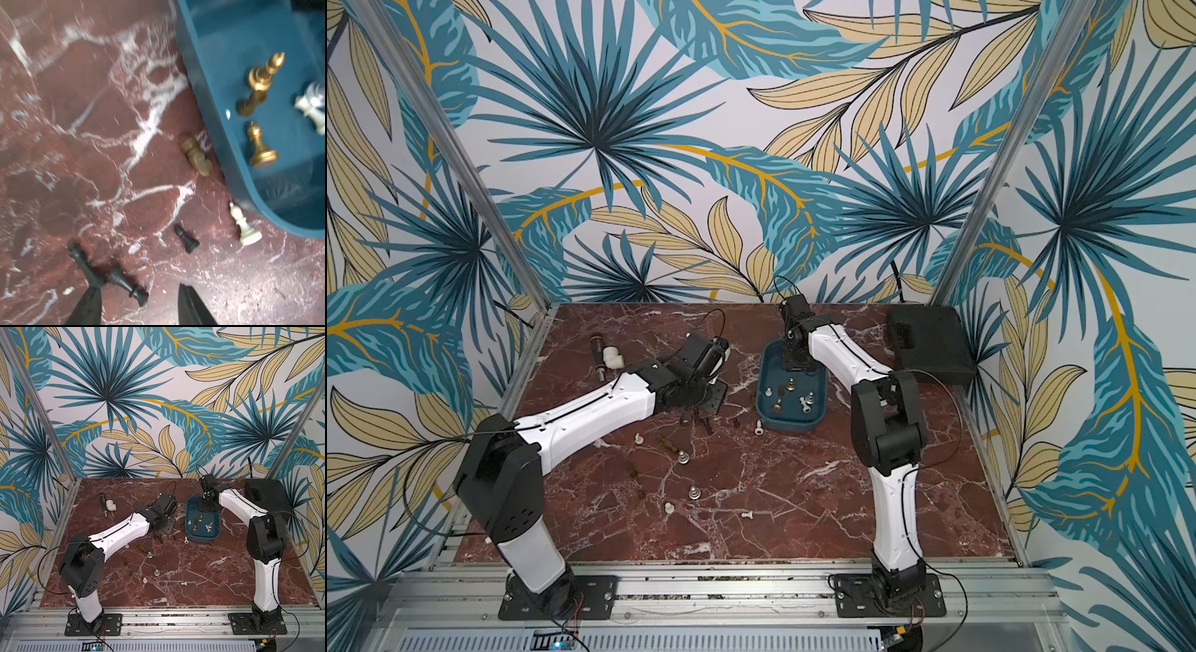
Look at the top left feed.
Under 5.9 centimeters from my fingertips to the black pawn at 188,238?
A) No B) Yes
A

